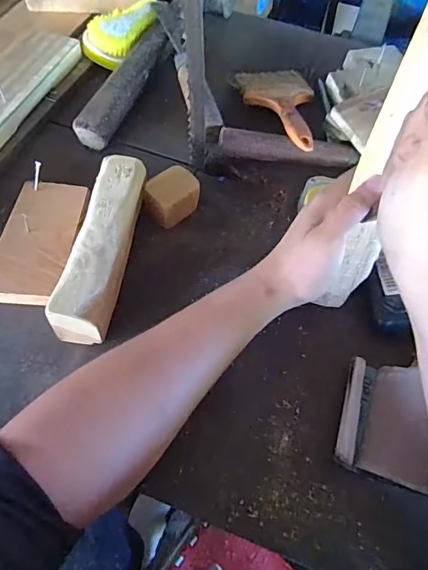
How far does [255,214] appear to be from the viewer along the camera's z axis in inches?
18.38

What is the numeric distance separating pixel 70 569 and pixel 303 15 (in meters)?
0.973

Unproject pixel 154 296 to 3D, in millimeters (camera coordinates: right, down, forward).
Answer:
(-56, 11, 409)

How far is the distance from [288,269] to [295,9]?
0.741m

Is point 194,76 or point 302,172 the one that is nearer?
point 194,76

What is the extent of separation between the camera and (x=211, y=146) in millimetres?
504

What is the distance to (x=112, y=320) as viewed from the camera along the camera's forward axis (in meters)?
0.390

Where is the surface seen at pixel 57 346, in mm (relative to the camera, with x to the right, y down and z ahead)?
(-135, 53, 378)

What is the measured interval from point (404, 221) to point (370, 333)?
0.189 metres

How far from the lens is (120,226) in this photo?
0.390 metres

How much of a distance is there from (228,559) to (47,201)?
0.681 m

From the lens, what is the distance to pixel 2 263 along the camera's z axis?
0.398 metres

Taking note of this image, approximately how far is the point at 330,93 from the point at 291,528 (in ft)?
1.604

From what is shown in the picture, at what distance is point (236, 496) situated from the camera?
32.7 centimetres

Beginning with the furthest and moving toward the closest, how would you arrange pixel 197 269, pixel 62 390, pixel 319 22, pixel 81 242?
pixel 319 22 > pixel 197 269 > pixel 81 242 > pixel 62 390

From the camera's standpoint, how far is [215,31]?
2.061 ft

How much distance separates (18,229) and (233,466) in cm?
28.9

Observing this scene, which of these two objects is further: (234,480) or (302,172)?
(302,172)

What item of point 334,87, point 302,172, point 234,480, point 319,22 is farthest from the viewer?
point 319,22

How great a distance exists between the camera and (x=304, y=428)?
0.354 metres

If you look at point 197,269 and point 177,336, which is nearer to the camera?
point 177,336

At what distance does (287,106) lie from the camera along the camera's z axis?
0.504 m

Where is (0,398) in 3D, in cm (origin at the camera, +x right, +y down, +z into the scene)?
(-17.4, 9.2, 35.6)
